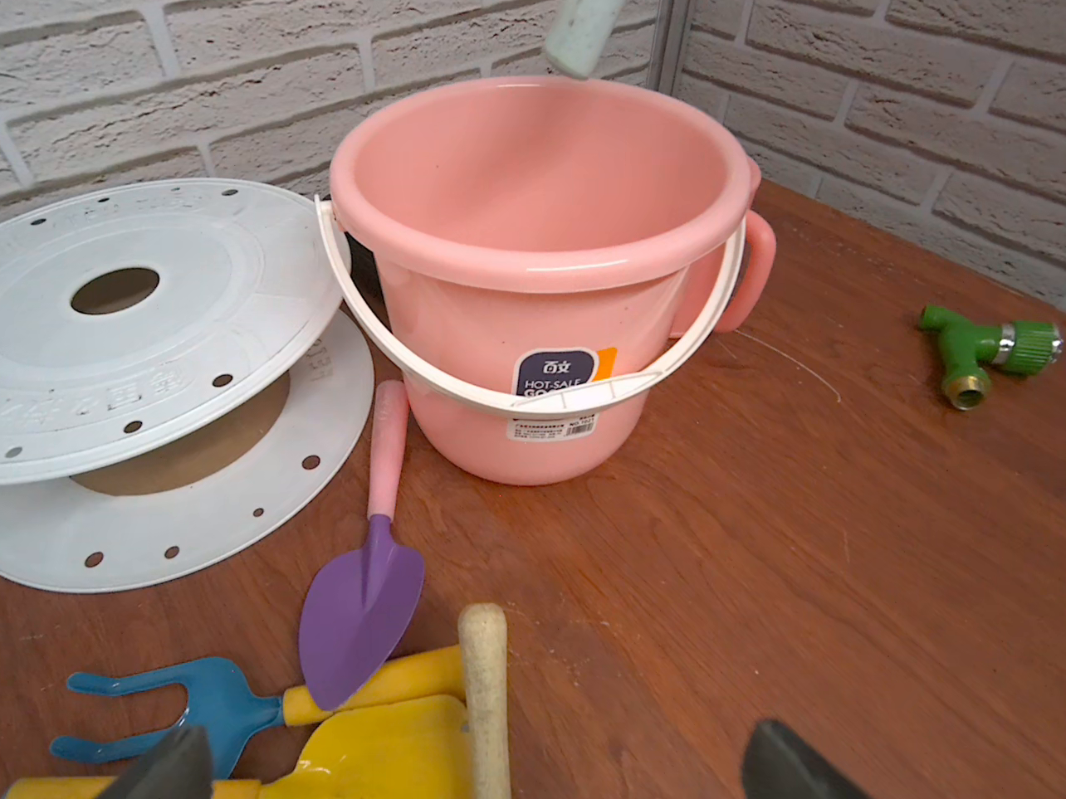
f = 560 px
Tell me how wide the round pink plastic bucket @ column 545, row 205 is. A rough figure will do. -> 21 centimeters
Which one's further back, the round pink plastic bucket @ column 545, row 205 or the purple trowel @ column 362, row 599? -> The round pink plastic bucket
